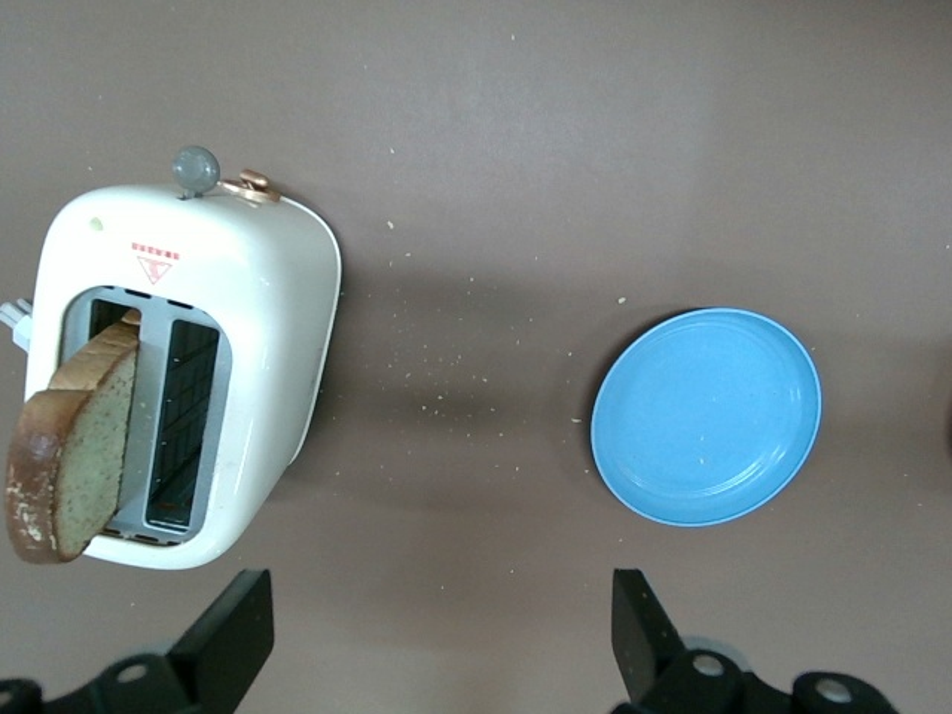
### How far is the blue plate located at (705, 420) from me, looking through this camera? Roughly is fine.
51 centimeters from the camera.

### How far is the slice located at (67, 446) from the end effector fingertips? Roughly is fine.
About 20 centimeters straight-line.

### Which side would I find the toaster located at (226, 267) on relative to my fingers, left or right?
Pretty sure it's left.

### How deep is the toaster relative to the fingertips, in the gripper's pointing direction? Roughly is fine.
About 14 centimeters along the axis.

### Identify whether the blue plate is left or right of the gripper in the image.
Right for the blue plate.

